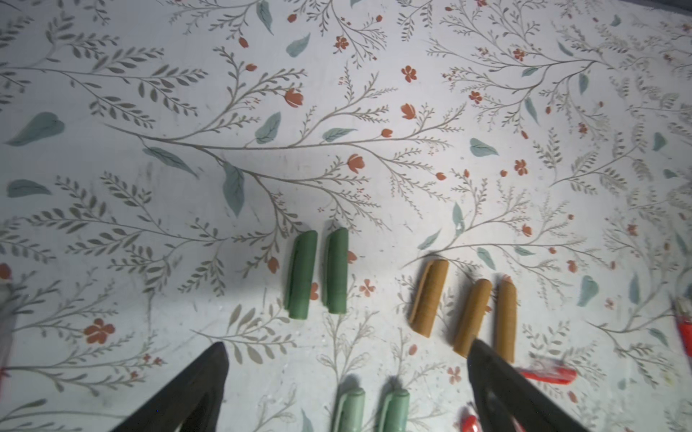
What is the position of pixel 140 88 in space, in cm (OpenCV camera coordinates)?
(-15.5, -9.0, 18.2)

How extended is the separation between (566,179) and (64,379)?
1.402 ft

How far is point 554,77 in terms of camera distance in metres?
0.279

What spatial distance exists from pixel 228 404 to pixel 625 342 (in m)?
0.342

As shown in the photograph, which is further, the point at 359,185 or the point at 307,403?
the point at 359,185

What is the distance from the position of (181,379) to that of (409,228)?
171 millimetres

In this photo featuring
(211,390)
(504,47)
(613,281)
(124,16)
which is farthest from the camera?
(504,47)

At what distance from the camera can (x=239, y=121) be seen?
7.58 inches

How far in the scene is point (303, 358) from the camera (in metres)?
0.168

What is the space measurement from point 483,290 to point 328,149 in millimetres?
164

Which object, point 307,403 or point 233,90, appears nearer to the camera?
point 307,403

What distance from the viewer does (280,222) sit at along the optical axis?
0.183m

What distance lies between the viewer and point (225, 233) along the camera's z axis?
0.174m

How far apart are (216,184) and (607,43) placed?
0.493 metres

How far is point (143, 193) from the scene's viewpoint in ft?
0.553

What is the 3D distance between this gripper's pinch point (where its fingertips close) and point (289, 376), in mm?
94

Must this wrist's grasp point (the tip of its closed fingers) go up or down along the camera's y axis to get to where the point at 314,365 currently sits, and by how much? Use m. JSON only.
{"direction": "down", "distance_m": 0.047}

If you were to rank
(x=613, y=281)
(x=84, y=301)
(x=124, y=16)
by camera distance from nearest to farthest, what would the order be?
(x=84, y=301) < (x=124, y=16) < (x=613, y=281)

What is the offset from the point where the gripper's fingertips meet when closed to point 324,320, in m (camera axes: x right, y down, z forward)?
(-0.015, 0.021, 0.081)

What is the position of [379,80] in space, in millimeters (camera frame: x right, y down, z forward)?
(32, -119, 228)

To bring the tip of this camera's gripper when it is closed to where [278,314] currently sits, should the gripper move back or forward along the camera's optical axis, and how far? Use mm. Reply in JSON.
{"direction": "forward", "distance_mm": 75}

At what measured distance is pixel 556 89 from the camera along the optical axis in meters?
0.276

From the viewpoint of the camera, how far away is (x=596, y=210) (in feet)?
0.825

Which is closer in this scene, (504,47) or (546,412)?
(546,412)

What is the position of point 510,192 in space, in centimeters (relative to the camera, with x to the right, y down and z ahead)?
(15.9, -2.1, 23.4)

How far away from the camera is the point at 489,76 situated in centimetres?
25.9

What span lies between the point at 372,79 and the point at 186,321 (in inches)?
9.27
